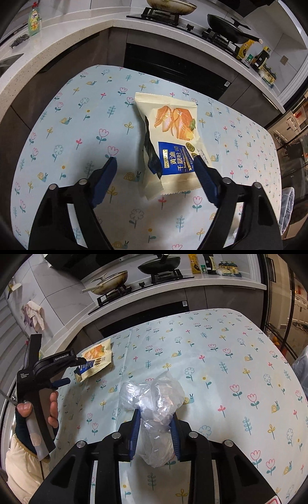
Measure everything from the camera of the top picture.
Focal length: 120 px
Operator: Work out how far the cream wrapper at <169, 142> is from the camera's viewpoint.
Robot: 13.7 cm
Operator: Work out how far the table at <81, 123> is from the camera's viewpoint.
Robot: 16.0 cm
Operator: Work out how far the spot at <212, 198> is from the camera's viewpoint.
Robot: 6.6 cm
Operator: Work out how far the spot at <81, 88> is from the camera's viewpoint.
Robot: 19.7 cm
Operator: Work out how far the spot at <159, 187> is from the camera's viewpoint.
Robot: 11.3 cm
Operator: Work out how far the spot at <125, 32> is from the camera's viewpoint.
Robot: 41.6 cm
